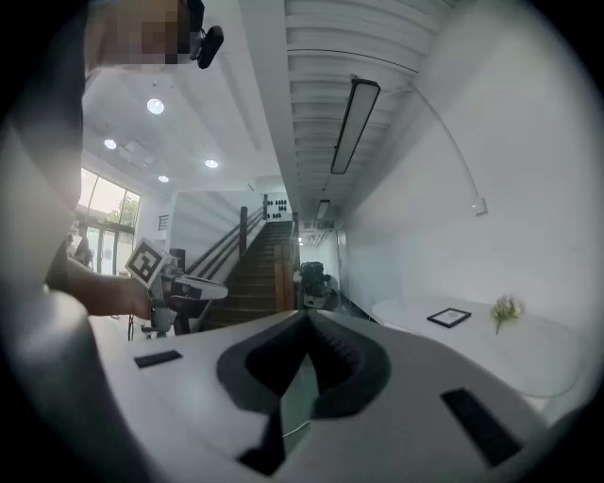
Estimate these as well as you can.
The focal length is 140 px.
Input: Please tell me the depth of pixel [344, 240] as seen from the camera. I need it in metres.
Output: Around 3.755 m.
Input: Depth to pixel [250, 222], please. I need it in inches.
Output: Around 171.9 in.
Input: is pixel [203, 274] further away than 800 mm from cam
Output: Yes.
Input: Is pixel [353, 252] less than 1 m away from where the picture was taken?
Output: No.
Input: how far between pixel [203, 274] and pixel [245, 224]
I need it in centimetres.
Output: Around 198.0 cm.
